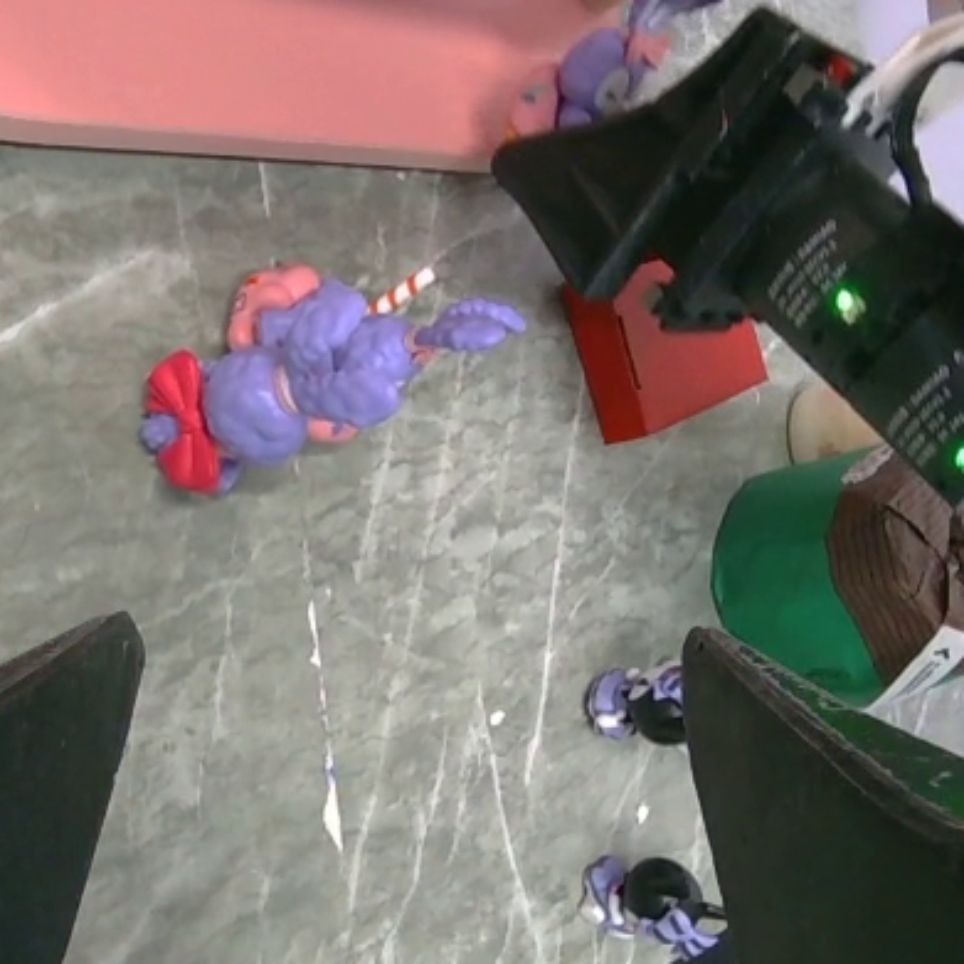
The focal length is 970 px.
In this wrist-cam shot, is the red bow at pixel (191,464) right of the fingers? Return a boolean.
false
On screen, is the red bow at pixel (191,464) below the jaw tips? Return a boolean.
false
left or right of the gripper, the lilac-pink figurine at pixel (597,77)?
right
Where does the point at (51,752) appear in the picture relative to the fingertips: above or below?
below
